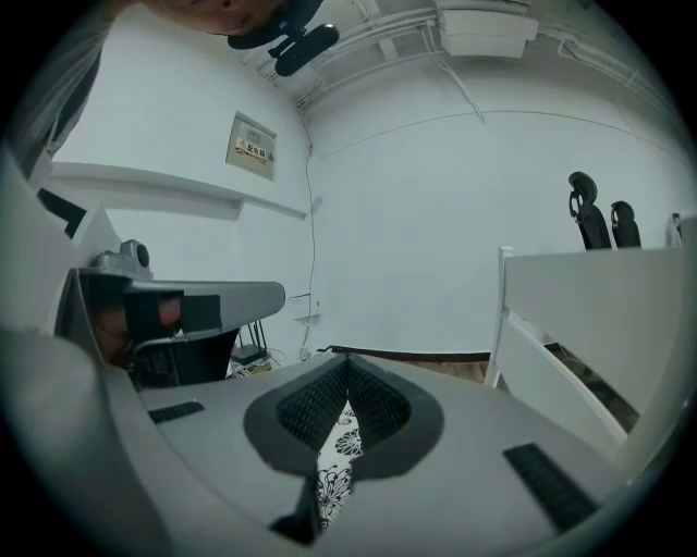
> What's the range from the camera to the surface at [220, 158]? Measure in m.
0.74
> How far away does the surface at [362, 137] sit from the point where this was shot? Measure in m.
1.28
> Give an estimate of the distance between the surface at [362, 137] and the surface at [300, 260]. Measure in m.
1.30
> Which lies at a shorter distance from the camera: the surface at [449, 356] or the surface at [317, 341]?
surface at [449, 356]
